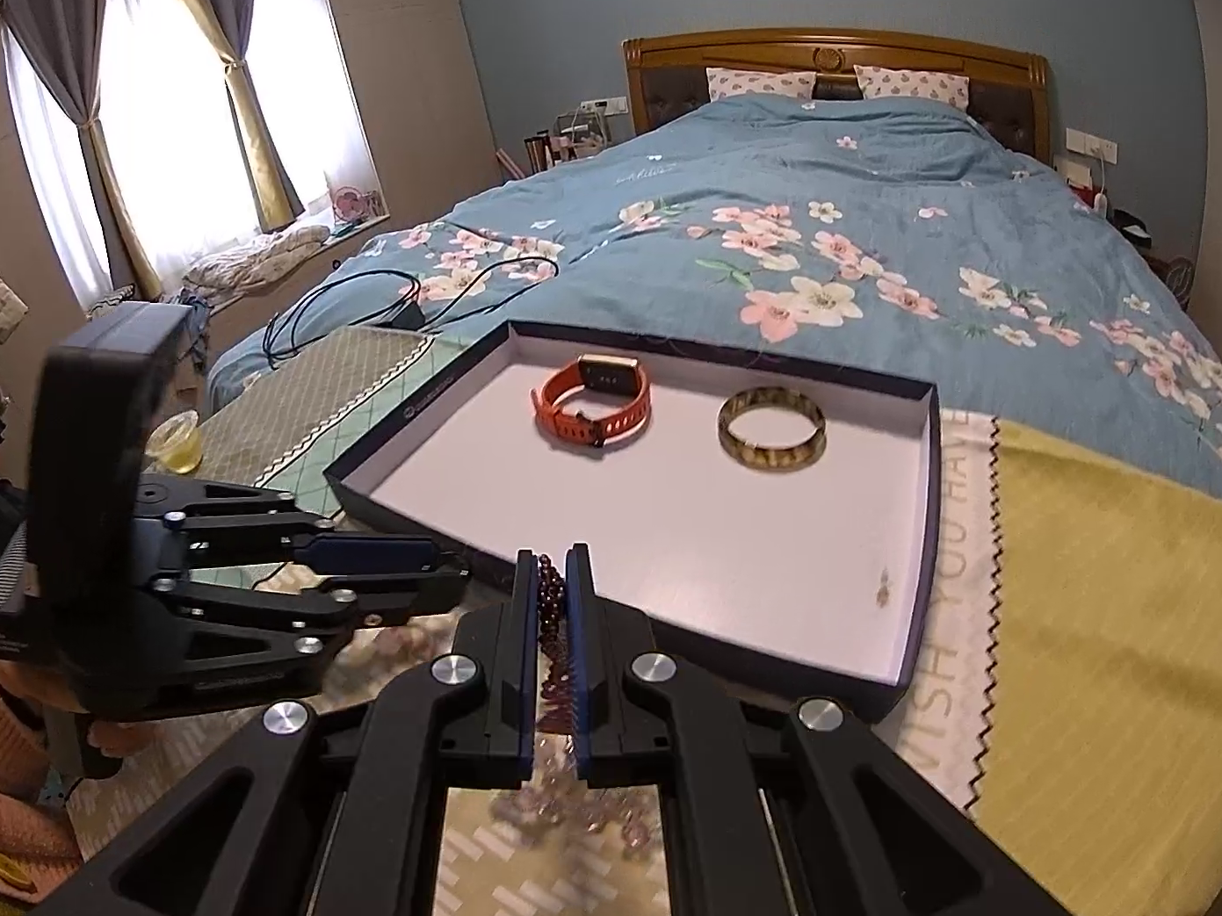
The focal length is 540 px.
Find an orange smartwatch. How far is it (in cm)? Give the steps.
Location: (589, 374)
Edges: (542, 427), (644, 373)
Span in the image = sqrt((644 - 542)^2 + (427 - 373)^2) = 115 px
True span ≈ 7.1 cm
Depth = focal length * true span / span in the image = 540 * 7.1 / 115 = 33.3 cm
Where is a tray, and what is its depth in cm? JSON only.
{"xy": [790, 584], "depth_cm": 21.0}
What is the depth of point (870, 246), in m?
0.68
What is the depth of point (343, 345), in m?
0.52
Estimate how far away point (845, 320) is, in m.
0.49
